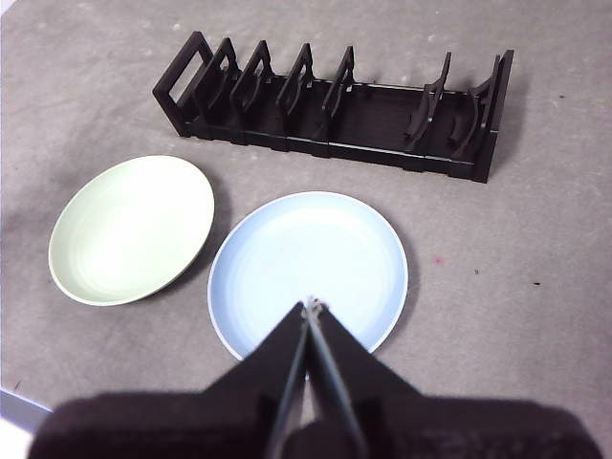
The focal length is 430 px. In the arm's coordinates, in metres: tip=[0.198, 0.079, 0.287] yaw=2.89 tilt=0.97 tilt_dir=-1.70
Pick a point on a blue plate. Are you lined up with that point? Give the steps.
Blue plate: at (313, 244)
Going straight down, the gripper lands at: (365, 442)
Error right in the picture ≈ -0.045 m
Error up in the picture ≈ 0.194 m
Picture right, in the arm's axes = (cos(yaw), sin(yaw)) = (cos(2.89), sin(2.89)) = (-0.969, 0.249)
Picture up, in the arm's axes = (-sin(yaw), cos(yaw)) = (-0.249, -0.969)
Move = error right × picture right + error up × picture up = -0.045 × (-0.969, 0.249) + 0.194 × (-0.249, -0.969) = (-0.005, -0.199) m
Target = tip + move = (0.198, 0.079) + (-0.005, -0.199) = (0.193, -0.120) m
Distance to move = √((-0.005)² + (-0.199)²) = 0.199 m
Lined up (within 0.02 m)? 0.199 ≥ 0.02, so no
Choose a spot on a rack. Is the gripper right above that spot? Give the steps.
Rack: at (430, 128)
Going straight down, the gripper lands at: (365, 442)
Error right in the picture ≈ 0.097 m
Error up in the picture ≈ 0.325 m
Picture right, in the arm's axes = (cos(yaw), sin(yaw)) = (cos(2.89), sin(2.89)) = (-0.969, 0.249)
Picture up, in the arm's axes = (-sin(yaw), cos(yaw)) = (-0.249, -0.969)
Move = error right × picture right + error up × picture up = 0.097 × (-0.969, 0.249) + 0.325 × (-0.249, -0.969) = (-0.175, -0.291) m
Target = tip + move = (0.198, 0.079) + (-0.175, -0.291) = (0.023, -0.212) m
Distance to move = √((-0.175)² + (-0.291)²) = 0.340 m
Lined up (within 0.02 m)? 0.340 ≥ 0.02, so no
